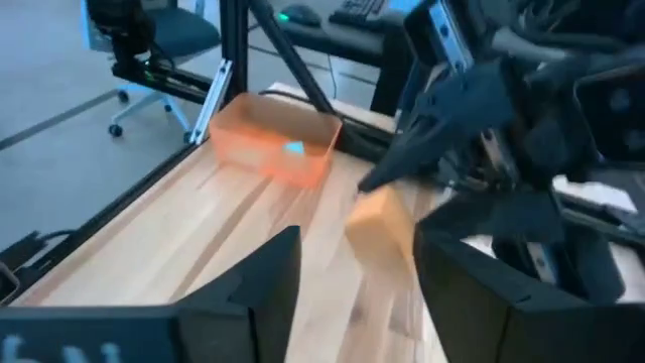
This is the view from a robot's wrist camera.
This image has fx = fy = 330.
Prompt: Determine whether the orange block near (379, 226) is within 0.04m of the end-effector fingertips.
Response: yes

